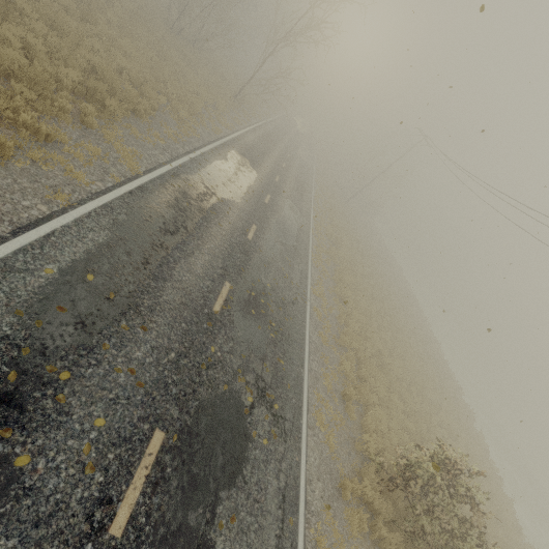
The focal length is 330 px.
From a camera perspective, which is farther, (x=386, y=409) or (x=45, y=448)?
(x=386, y=409)

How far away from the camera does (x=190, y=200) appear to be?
11.3 meters

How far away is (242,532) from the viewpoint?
5.40 metres

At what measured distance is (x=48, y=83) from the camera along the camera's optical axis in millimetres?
8807

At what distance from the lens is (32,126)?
8.00 m

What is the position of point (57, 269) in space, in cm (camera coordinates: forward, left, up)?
(610, 376, 6)

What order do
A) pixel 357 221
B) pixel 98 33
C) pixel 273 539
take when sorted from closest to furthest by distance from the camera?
pixel 273 539 → pixel 98 33 → pixel 357 221

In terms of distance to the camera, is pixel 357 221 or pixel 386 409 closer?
pixel 386 409

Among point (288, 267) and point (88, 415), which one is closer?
point (88, 415)

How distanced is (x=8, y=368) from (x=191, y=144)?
12.5 metres

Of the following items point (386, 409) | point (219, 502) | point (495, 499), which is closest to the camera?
point (219, 502)

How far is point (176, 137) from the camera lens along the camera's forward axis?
14.4m

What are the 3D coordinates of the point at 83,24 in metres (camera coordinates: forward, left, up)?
(13.42, 7.01, 9.23)

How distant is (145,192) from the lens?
384 inches

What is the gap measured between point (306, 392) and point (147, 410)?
5215 millimetres

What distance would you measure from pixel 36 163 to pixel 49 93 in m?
2.68

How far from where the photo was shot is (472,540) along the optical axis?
8.17 meters

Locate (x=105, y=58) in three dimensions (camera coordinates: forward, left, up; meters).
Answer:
(13.50, 6.30, 8.09)

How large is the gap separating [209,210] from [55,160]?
4.72 metres

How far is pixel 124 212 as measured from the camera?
848 cm

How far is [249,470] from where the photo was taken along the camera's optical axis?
6269 mm

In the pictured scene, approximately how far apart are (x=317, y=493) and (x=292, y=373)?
10.2 feet
